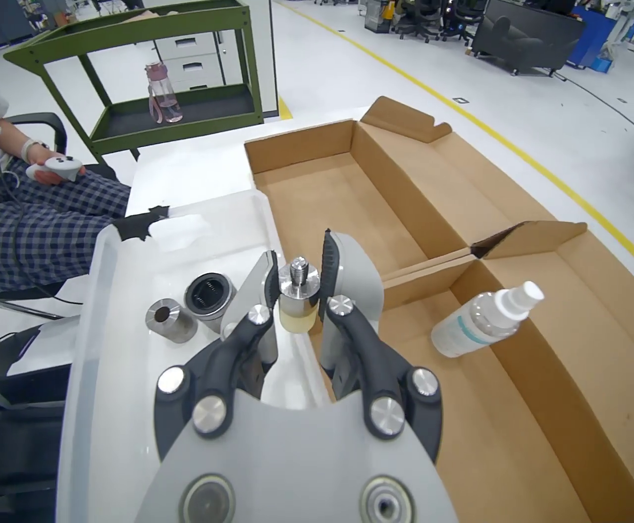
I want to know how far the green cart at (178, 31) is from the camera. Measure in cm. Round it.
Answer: 65
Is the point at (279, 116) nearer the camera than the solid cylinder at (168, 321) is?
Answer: no
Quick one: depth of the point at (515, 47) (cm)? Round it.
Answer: 244
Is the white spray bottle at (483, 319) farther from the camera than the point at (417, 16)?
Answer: no
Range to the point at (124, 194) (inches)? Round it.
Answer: 22
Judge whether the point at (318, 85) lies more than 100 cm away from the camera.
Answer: yes
